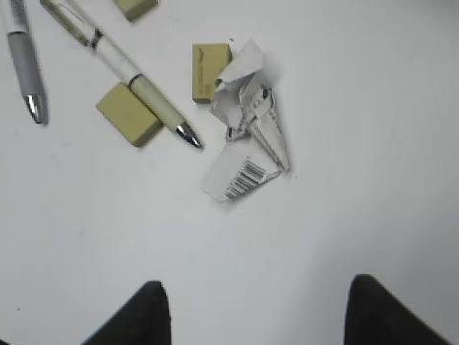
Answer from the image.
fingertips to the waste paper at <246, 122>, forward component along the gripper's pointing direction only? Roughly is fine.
That'd be 16 centimetres.
